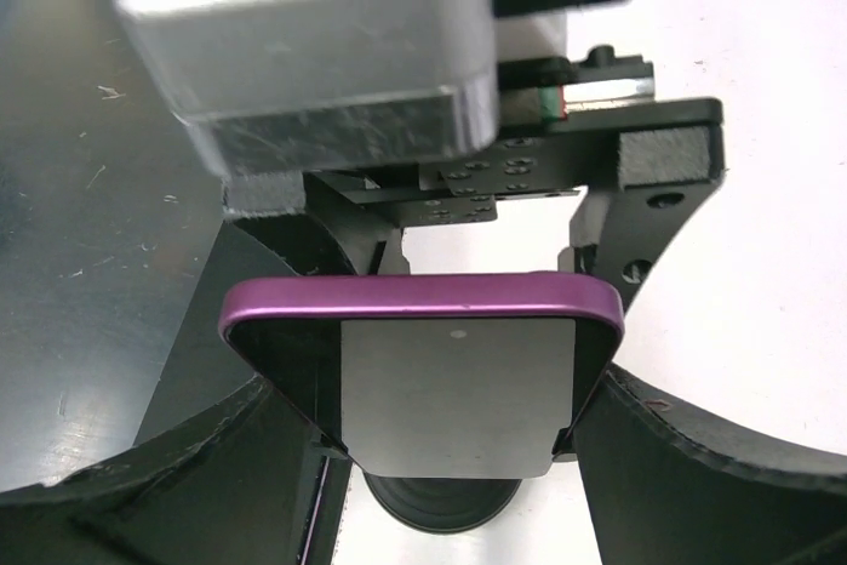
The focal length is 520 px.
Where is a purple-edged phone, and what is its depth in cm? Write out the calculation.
Position in the image: (439, 369)
Endpoints: (270, 380), (597, 374)
Span in pixels = √((597 - 270)² + (380 - 374)²) = 327 px
Actual span ≈ 6.8 cm
Distance = focal length · actual span / span in pixels = 520 · 6.8 / 327 = 10.8 cm
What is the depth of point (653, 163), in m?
0.098
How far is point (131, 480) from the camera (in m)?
0.068
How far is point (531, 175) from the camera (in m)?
0.118
